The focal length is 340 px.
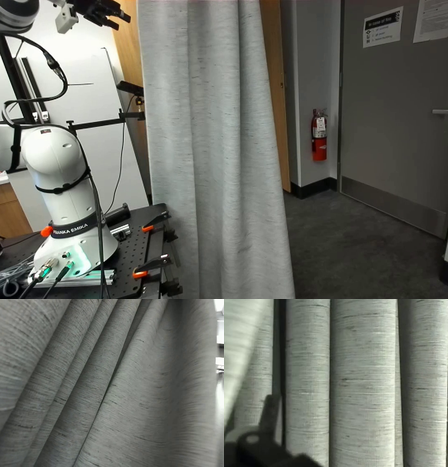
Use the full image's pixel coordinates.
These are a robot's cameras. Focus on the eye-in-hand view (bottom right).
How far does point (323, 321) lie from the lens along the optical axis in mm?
454

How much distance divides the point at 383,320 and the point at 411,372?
100mm

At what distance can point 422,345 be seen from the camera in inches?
20.03

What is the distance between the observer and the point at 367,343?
1.483 feet

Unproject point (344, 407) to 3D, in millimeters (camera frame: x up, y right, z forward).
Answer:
(-32, 11, 457)

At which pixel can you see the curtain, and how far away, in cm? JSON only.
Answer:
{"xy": [363, 335], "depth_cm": 45.2}

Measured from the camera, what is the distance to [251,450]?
11.0 centimetres

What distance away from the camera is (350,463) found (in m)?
0.45

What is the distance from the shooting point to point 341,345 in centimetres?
45.6

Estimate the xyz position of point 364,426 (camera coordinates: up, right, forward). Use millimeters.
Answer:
(-57, 36, 453)

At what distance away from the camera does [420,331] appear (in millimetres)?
508

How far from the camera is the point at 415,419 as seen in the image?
50.6 centimetres
